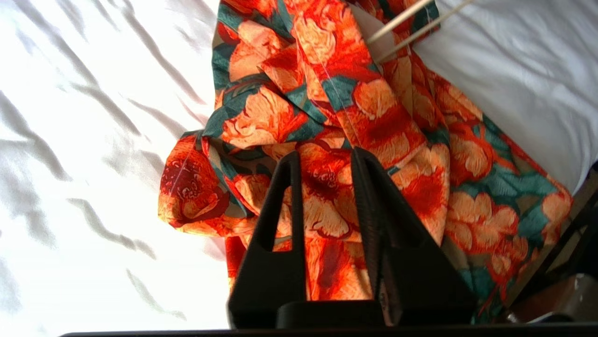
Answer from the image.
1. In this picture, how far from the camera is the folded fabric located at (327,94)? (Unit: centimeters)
18.6 centimeters
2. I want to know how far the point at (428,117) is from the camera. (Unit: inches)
11.2 inches
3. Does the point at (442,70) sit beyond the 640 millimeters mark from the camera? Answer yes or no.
no
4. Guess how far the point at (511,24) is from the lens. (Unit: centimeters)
37.3 centimeters
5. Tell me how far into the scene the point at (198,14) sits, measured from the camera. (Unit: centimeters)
29.7 centimeters
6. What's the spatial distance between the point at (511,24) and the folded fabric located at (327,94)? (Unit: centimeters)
33.7 centimeters
